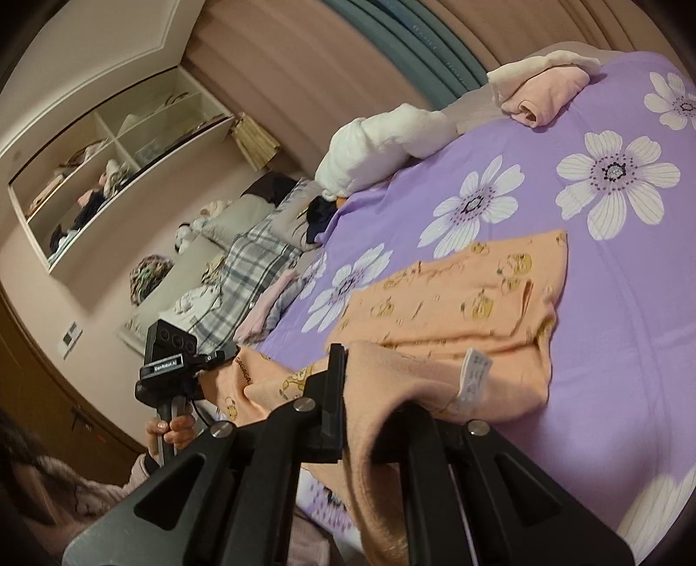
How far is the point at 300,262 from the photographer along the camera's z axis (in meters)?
1.19

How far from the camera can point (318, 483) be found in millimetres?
254

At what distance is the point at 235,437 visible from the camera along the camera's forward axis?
0.214 feet

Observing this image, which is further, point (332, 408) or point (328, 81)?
point (328, 81)

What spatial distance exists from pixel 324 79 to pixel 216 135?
894mm

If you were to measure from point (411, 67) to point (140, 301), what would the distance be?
1886 millimetres

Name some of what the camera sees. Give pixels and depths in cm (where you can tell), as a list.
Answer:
- folded pink garment (544, 96)
- white care label (474, 375): 10.5 cm
- bedsheet (609, 305)
- wall shelf (109, 174)

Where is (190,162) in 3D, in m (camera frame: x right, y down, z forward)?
(-1.150, -0.896, 1.546)

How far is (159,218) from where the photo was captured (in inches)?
55.25

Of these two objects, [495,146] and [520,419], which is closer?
[520,419]

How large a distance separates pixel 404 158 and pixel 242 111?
1604mm

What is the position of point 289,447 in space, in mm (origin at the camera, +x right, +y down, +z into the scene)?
(-16, 44, 62)

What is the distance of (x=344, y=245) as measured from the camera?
79.9 centimetres

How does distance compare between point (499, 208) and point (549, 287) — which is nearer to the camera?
point (549, 287)

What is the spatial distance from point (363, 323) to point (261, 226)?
3.685 feet

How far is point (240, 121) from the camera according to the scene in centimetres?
154.1

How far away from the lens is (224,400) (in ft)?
0.91

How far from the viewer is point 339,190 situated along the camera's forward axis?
86.2 centimetres
